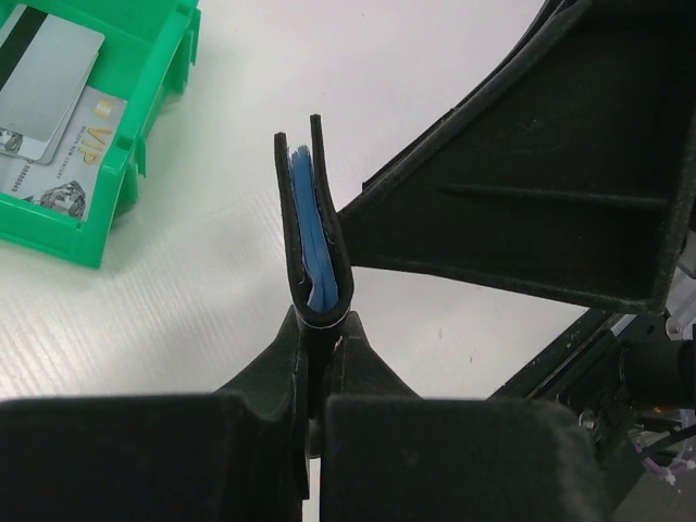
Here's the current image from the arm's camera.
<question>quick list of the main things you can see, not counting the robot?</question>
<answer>green bin, cards, black folded holder, white table</answer>
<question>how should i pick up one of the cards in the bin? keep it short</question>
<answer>grip it gently by the edges, don't bend it</answer>
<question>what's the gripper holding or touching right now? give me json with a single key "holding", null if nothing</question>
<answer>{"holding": "black folded holder with blue inside"}</answer>
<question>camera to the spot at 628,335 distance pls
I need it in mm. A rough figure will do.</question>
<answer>Around 444 mm.</answer>
